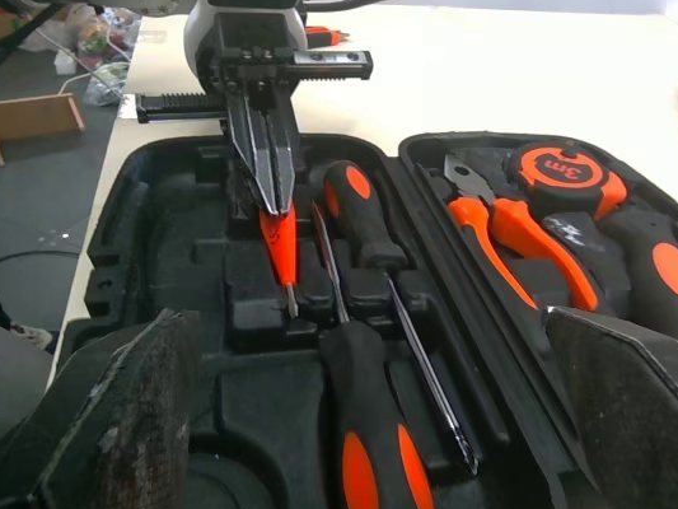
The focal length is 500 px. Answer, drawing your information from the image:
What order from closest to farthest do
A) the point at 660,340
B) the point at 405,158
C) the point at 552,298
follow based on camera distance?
the point at 660,340
the point at 552,298
the point at 405,158

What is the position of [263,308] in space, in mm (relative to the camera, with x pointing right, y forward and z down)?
(-30, 201, 22)

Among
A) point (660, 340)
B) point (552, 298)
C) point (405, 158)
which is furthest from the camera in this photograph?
point (405, 158)

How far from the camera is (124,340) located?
7.3cm

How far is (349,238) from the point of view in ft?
0.790

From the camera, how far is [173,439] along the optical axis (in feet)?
0.253

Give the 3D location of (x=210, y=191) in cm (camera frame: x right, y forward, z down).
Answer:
(-7.1, 27.8, -3.5)

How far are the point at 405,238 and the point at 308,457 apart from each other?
12.0 centimetres

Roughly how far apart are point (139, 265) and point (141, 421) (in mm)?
160

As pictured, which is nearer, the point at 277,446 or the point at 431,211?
the point at 277,446

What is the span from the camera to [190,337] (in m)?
0.093

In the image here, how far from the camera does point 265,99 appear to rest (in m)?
0.248

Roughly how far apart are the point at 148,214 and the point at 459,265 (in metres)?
0.151

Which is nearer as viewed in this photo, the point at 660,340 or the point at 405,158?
the point at 660,340

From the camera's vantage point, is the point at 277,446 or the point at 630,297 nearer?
the point at 277,446

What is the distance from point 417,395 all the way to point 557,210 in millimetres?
156

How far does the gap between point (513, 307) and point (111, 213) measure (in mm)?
180

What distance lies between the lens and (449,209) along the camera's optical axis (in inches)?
9.82

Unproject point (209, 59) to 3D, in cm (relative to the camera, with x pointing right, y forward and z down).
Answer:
(-6.7, 26.1, -10.1)

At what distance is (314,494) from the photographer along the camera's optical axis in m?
0.144

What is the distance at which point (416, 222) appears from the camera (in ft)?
0.793

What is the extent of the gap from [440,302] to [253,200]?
0.357 feet

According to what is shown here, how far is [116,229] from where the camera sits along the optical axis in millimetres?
221
